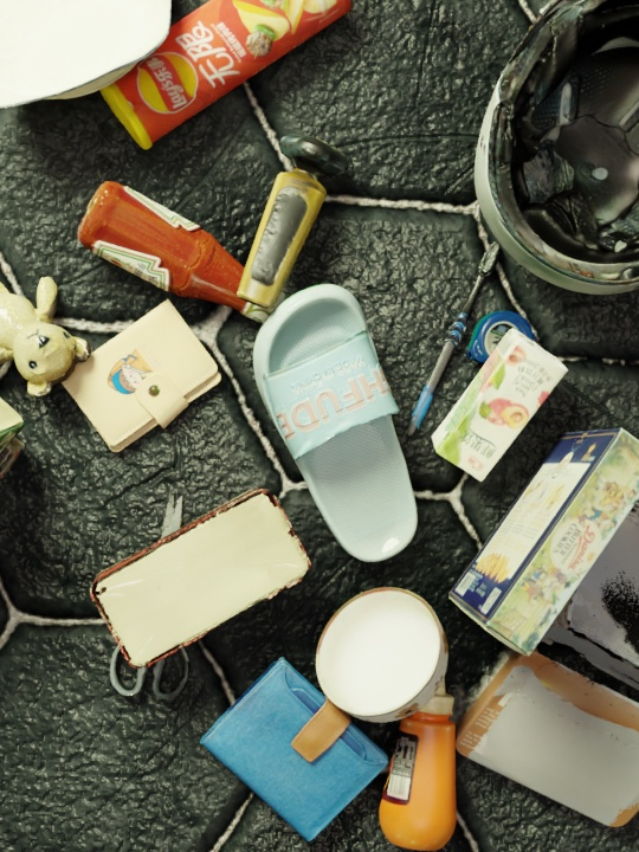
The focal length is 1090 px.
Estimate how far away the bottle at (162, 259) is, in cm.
90.7
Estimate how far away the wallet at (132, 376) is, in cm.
92.0
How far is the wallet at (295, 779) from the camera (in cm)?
93.6
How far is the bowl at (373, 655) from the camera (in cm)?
91.9
